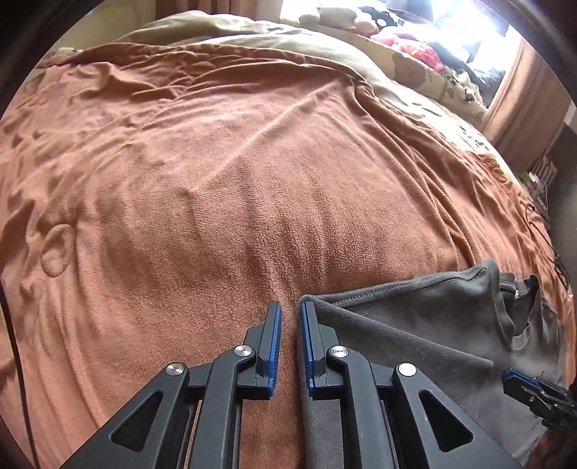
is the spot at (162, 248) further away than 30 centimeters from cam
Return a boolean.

False

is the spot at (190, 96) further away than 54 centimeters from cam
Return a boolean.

False

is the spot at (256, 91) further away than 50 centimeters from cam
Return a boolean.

False

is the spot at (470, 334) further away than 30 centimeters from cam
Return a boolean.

False

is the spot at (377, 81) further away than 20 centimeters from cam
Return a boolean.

True

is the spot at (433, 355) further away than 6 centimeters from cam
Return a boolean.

True

